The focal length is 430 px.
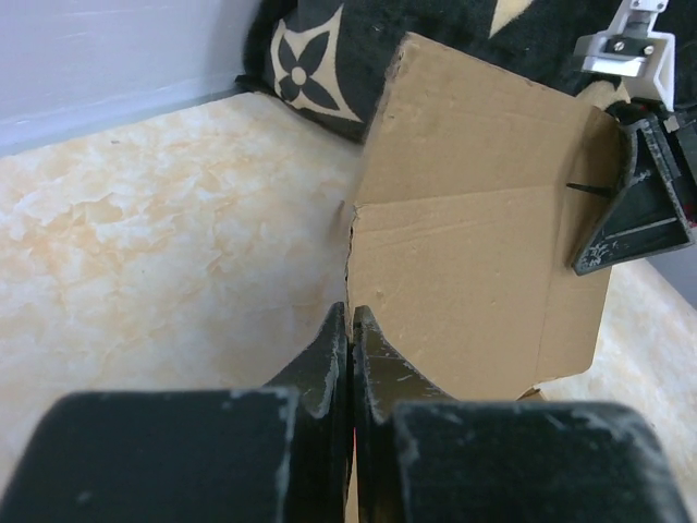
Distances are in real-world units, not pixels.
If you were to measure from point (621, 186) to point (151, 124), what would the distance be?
0.419m

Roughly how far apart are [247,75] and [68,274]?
12.26 inches

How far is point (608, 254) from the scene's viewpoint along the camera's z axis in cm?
31.8

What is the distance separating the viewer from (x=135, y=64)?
406mm

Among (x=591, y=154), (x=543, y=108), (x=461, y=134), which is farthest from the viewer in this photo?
(x=591, y=154)

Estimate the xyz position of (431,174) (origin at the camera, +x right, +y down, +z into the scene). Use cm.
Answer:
(3.5, -3.9, 19.0)

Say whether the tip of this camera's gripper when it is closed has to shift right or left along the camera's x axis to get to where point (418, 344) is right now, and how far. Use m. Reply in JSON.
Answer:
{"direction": "right", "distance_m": 0.031}

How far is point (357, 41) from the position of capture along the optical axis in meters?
0.395

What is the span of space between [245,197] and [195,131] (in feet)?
0.304

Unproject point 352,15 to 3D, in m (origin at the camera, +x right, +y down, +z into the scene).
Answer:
(-0.002, -0.225, 0.385)

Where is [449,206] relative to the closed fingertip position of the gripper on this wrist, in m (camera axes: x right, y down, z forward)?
(0.044, -0.046, 0.054)

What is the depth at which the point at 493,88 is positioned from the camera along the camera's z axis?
0.651 ft

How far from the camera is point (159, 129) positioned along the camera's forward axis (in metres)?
0.424

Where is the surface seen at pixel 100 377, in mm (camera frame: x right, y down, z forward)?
(-180, 82, 300)

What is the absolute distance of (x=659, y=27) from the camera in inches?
15.85

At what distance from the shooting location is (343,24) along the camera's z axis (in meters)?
0.393

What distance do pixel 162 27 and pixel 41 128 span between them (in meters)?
0.142

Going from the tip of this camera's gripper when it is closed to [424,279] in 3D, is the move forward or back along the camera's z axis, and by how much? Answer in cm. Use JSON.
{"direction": "forward", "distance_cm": 5.3}

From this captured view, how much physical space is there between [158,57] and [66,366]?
0.994ft

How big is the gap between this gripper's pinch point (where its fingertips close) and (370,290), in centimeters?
3.4

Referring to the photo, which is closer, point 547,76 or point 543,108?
point 543,108

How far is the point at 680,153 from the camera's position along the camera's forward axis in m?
0.280

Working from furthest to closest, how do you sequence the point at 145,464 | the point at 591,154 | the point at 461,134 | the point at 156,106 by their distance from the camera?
the point at 156,106
the point at 591,154
the point at 461,134
the point at 145,464

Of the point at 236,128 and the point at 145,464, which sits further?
the point at 236,128

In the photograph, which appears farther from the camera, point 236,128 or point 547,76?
point 236,128

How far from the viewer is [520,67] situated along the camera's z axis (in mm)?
401

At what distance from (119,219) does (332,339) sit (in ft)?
1.062
